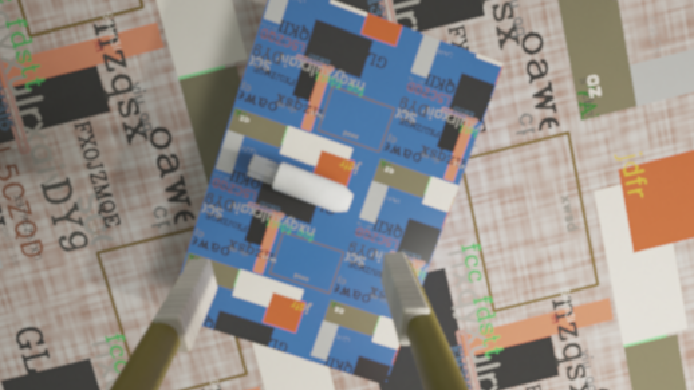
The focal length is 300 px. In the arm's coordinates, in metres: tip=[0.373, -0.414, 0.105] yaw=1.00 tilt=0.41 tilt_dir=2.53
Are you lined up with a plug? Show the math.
Plug: at (300, 184)
Going straight down, the gripper lands at: (304, 245)
Error right in the picture ≈ 0.000 m
Error up in the picture ≈ 0.036 m
Picture right, in the arm's axes = (cos(yaw), sin(yaw)) = (cos(1.00), sin(1.00)) = (0.540, 0.841)
Picture up, in the arm's axes = (-sin(yaw), cos(yaw)) = (-0.841, 0.540)
Move = error right × picture right + error up × picture up = 0.000 × (0.540, 0.841) + 0.036 × (-0.841, 0.540) = (-0.030, 0.019) m
New position = tip + move = (0.373, -0.414) + (-0.030, 0.019) = (0.343, -0.395) m
Length of the move = √((-0.030)² + 0.019²) = 0.036 m
Lined up (within 0.02 m)? 0.036 ≥ 0.02, so no
